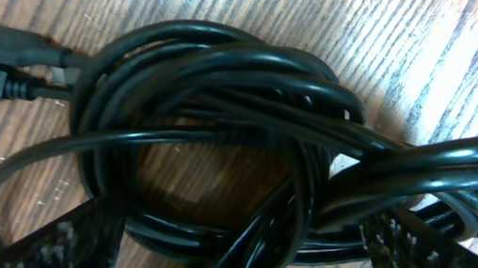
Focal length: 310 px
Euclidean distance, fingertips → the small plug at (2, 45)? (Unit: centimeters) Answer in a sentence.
Measured from the fingertips, the small plug at (2, 45) is 9.4 centimeters away.
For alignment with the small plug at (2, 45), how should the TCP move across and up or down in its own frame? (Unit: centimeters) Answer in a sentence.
In gripper coordinates, pointing the fingers straight at the small plug at (2, 45) calls for a shift of 7.9 centimeters to the left and 4.5 centimeters up.
